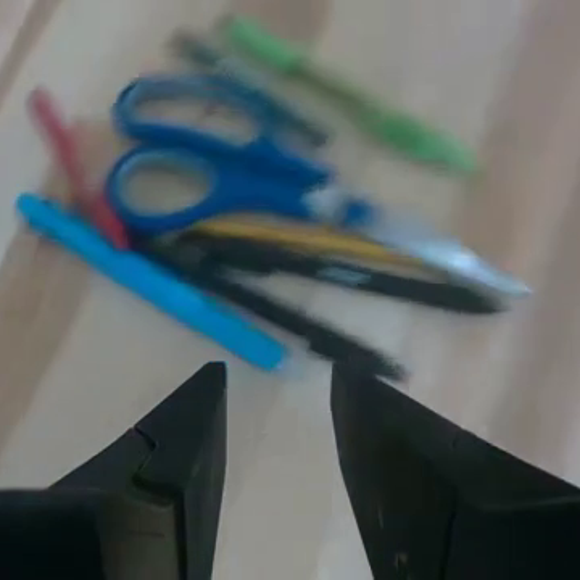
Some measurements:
### Switching this landscape shot to portrait by rotating it 90 degrees to the right, is the green pen at 395,128 below or above the scissors?
Below.

### If you cropped inward from the right edge of this photo, which would be cut off first, the blue pen at 126,268 or the green pen at 395,128?
The green pen.

### Cutting the photo along a vertical line between the blue pen at 126,268 and the scissors, which half, left or right, would the blue pen at 126,268 end up in?
Left.

